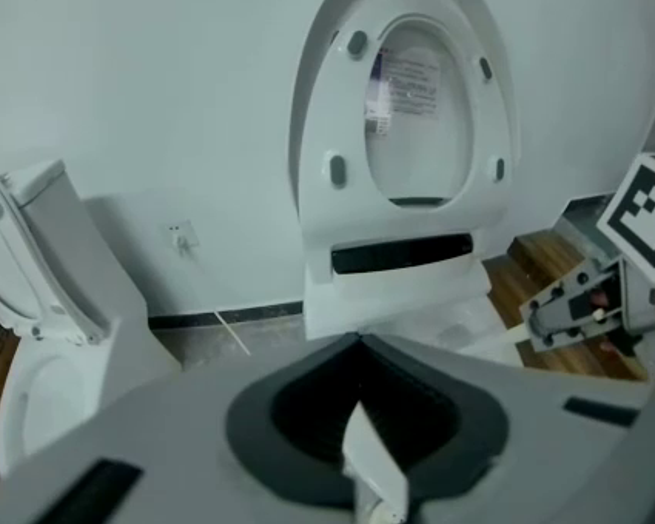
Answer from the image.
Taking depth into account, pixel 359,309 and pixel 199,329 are 71 centimetres apart.
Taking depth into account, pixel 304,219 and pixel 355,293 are 18 centimetres apart.
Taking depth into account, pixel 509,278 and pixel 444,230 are 77 centimetres apart.
